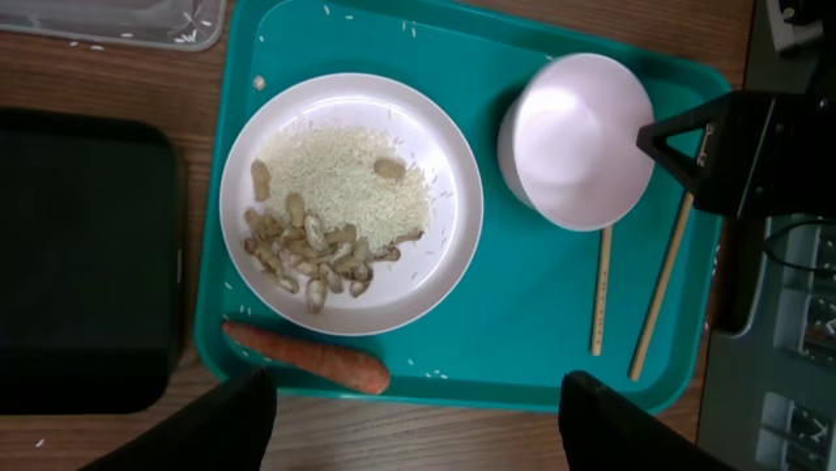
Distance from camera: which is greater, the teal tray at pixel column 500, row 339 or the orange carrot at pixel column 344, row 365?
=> the teal tray
